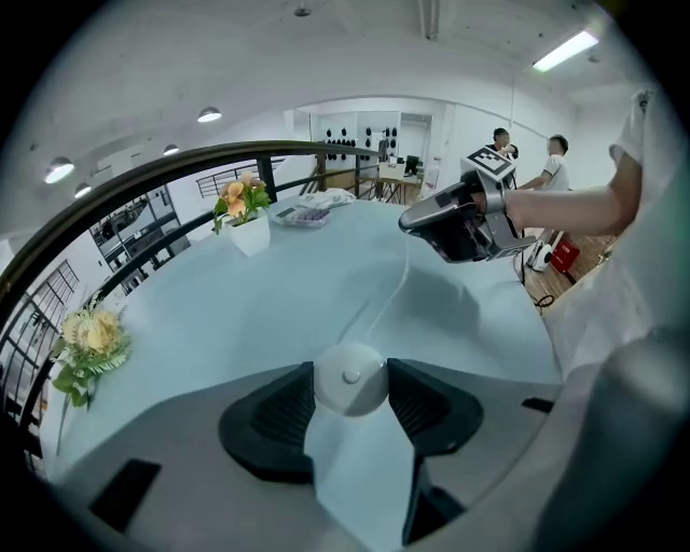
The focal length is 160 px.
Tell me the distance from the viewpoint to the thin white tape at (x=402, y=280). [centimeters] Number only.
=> 24.0
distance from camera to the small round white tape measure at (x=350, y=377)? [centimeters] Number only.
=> 8.7
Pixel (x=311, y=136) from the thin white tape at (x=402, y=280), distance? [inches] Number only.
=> 224.8
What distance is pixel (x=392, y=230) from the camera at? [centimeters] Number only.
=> 39.0
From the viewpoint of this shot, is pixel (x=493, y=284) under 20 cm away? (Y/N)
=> N
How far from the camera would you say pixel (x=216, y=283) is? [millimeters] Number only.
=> 231
